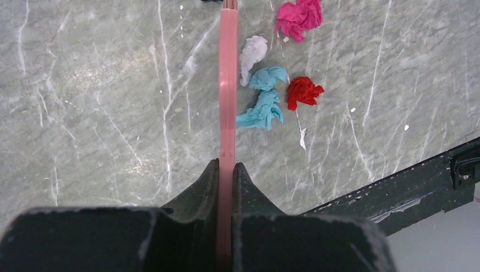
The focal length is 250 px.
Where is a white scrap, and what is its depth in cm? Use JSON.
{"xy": [254, 52], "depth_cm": 27.9}
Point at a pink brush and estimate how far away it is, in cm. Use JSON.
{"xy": [228, 18], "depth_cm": 13.9}
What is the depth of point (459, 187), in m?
0.435
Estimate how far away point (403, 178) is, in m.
0.409
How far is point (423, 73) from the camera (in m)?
0.360
